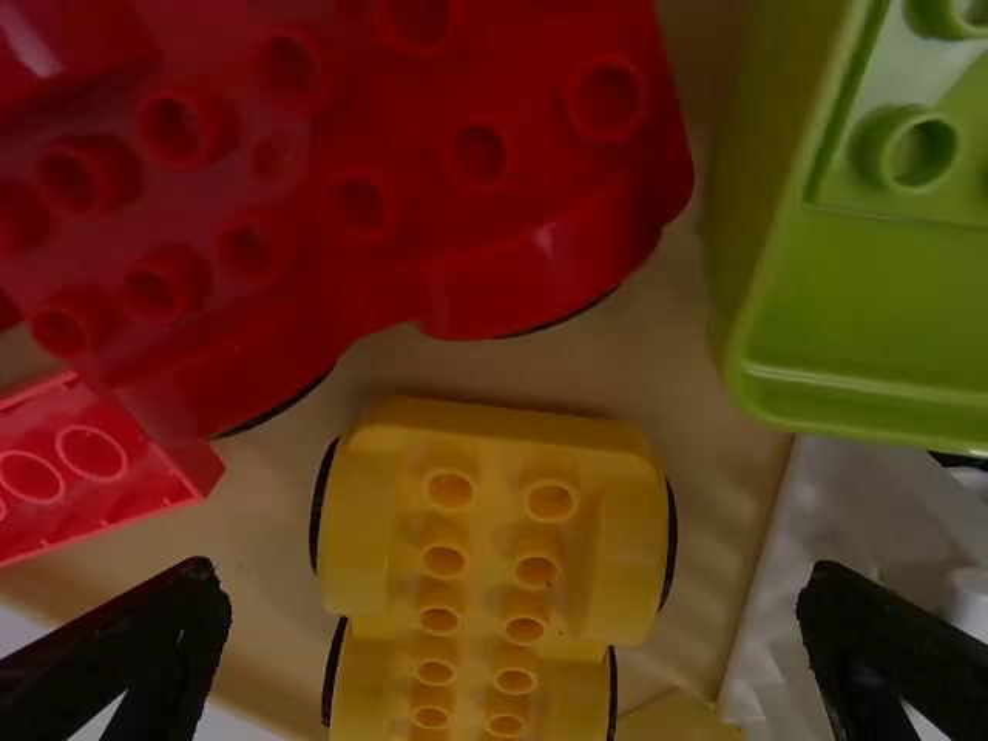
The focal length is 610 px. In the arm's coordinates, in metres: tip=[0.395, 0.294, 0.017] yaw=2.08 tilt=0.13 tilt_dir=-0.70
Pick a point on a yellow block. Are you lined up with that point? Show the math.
Yellow block: pixel (496, 539)
Where the gripper would land: (515, 560)
Gap right in the picture ≈ -0.004 m
Gap up in the picture ≈ 0.003 m
Picture right, in the arm's axes = (cos(yaw), sin(yaw)) = (cos(2.08), sin(2.08)) = (-0.487, 0.873)
Picture up, in the arm's axes = (-sin(yaw), cos(yaw)) = (-0.873, -0.487)
Move = gap right × picture right + gap up × picture up = -0.004 × (-0.487, 0.873) + 0.003 × (-0.873, -0.487) = (-0.001, -0.005) m
Target = tip + move = (0.395, 0.294) + (-0.001, -0.005) = (0.394, 0.289) m
Length of the move = √((-0.001)² + (-0.005)²) = 0.005 m
Lined up (within 0.02 m)? 0.005 < 0.02, so yes
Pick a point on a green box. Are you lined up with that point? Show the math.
Green box: pixel (845, 223)
Where the gripper would land: (515, 560)
Gap right in the picture ≈ 0.039 m
Gap up in the picture ≈ 0.057 m
Picture right, in the arm's axes = (cos(yaw), sin(yaw)) = (cos(2.08), sin(2.08)) = (-0.487, 0.873)
Picture up, in the arm's axes = (-sin(yaw), cos(yaw)) = (-0.873, -0.487)
Move = gap right × picture right + gap up × picture up = 0.039 × (-0.487, 0.873) + 0.057 × (-0.873, -0.487) = (-0.069, 0.006) m
Target = tip + move = (0.395, 0.294) + (-0.069, 0.006) = (0.326, 0.300) m
Length of the move = √((-0.069)² + 0.006²) = 0.069 m
Lined up (within 0.02 m)? 0.069 ≥ 0.02, so no
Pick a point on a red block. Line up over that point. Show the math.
Red block: pixel (84, 474)
Where the gripper would land: (515, 560)
Gap right in the picture ≈ -0.080 m
Gap up in the picture ≈ 0.008 m
Picture right, in the arm's axes = (cos(yaw), sin(yaw)) = (cos(2.08), sin(2.08)) = (-0.487, 0.873)
Picture up, in the arm's axes = (-sin(yaw), cos(yaw)) = (-0.873, -0.487)
Move = gap right × picture right + gap up × picture up = -0.080 × (-0.487, 0.873) + 0.008 × (-0.873, -0.487) = (0.032, -0.074) m
Target = tip + move = (0.395, 0.294) + (0.032, -0.074) = (0.427, 0.220) m
Length of the move = √(0.032² + (-0.074)²) = 0.081 m
Already lined up (within 0.02 m)? 0.081 ≥ 0.02, so no
